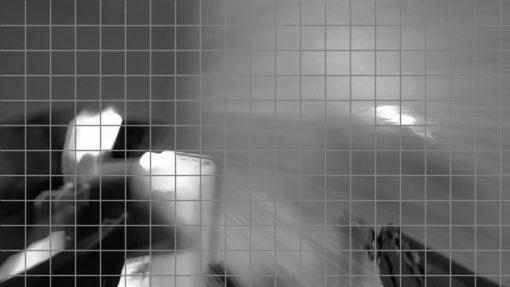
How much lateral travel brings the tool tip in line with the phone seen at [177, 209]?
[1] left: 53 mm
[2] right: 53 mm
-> 1
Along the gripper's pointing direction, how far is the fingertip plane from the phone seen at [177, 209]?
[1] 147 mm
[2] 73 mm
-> 2
